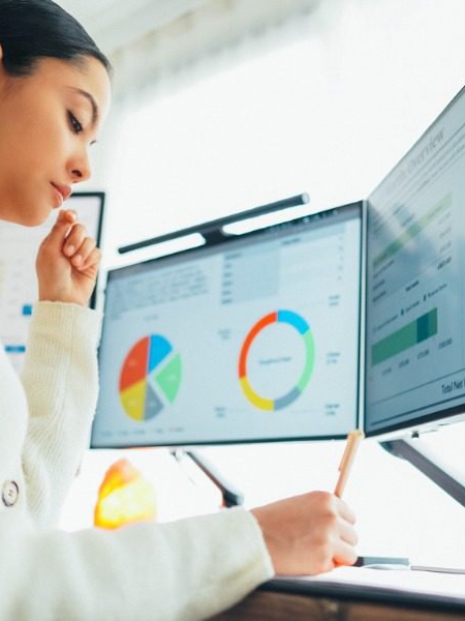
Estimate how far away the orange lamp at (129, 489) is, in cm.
149.5
